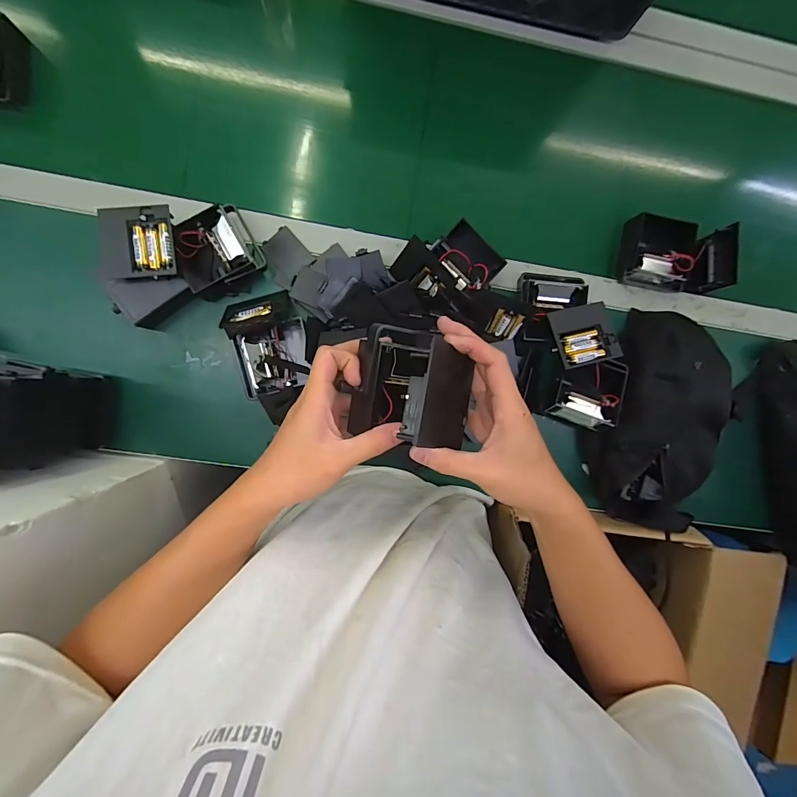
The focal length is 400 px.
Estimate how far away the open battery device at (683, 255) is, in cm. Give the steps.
Opposite edges: (619, 247), (738, 261)
Actual size ≈ 16.7 cm
Apparent size = √((738 − 619)² + (261 − 247)²) = 120 px
Distance from the camera = focal length × actual size ÷ apparent size = 400 × 16.7 ÷ 120 = 55.7 cm
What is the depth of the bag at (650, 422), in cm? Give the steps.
Opposite edges: (696, 323), (617, 518)
Actual size ≈ 28.8 cm
Apparent size = √((696 − 617)² + (518 − 323)²) = 210 px
Distance from the camera = focal length × actual size ÷ apparent size = 400 × 28.8 ÷ 210 = 54.9 cm
